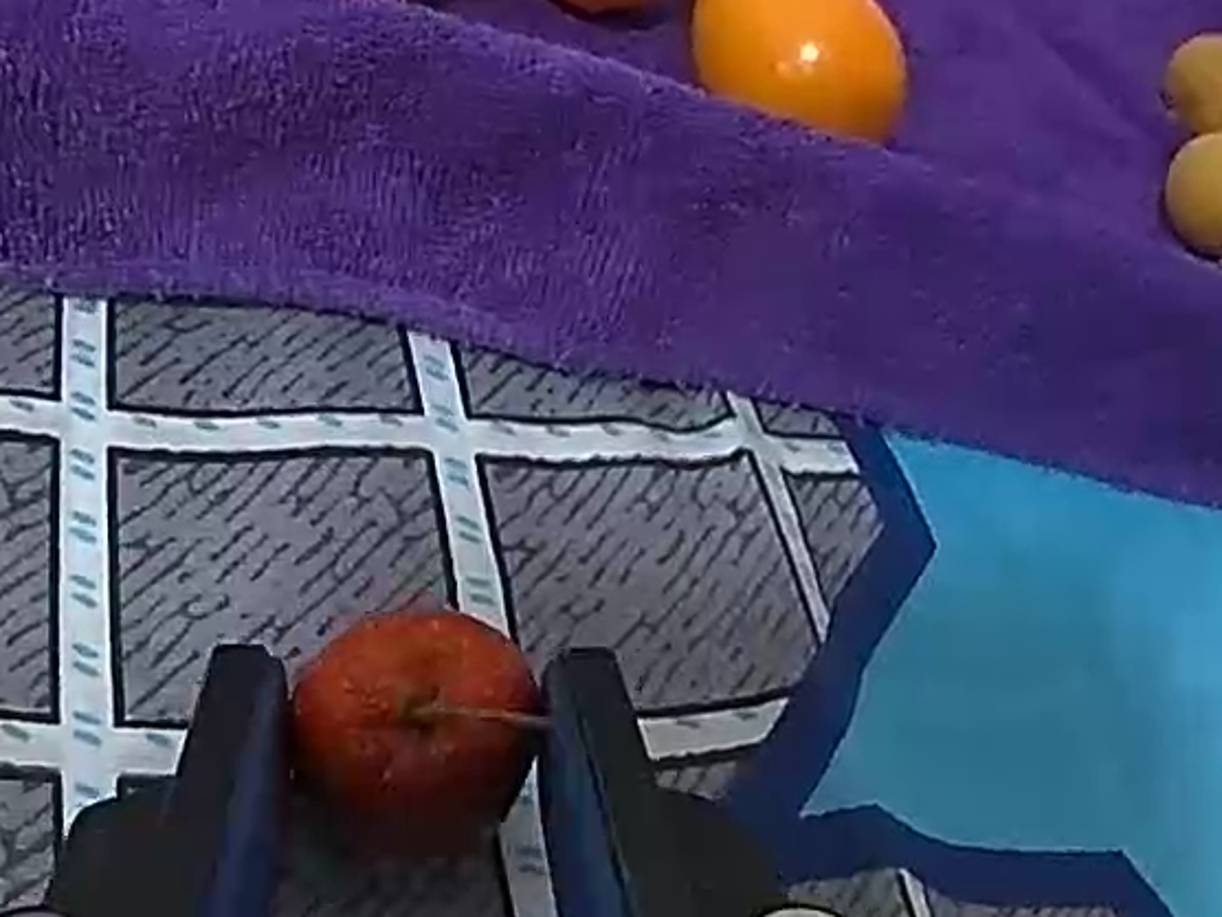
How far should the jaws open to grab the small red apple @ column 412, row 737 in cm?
around 2.2 centimeters
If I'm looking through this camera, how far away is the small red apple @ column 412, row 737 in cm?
around 11.1 centimeters
